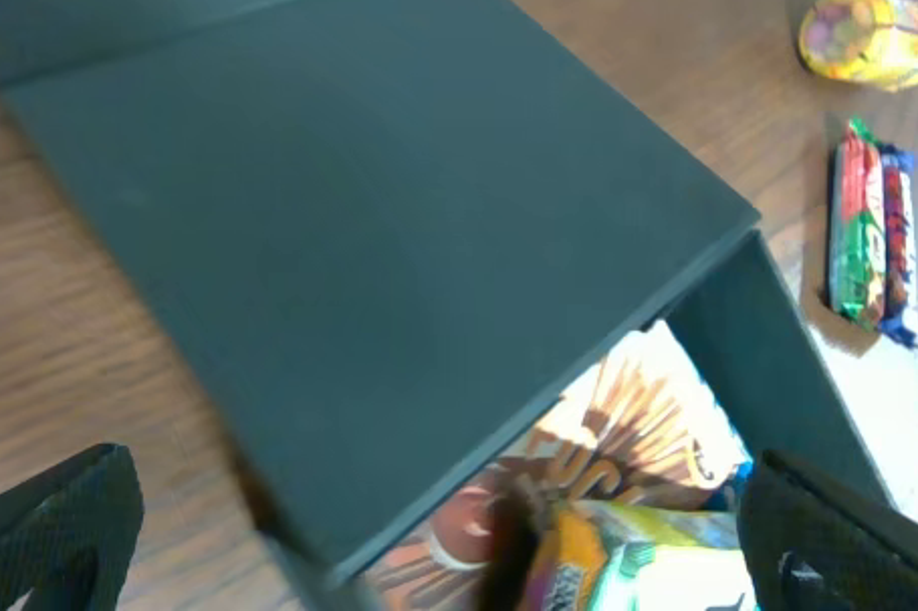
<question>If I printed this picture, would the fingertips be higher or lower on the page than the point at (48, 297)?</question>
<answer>In the picture, the fingertips appear lower than the point at (48, 297).</answer>
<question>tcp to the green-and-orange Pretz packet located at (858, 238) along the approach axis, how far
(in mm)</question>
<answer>Still 292 millimeters.</answer>
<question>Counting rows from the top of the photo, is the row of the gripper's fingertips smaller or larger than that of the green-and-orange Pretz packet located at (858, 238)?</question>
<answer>The row number is larger for the gripper's fingertips.</answer>
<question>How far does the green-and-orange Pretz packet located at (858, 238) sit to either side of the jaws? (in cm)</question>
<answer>Something like 25.9 centimeters to the right.</answer>
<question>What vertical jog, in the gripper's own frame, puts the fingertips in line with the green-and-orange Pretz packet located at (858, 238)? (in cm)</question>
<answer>Move the gripper 9.9 centimeters down.</answer>
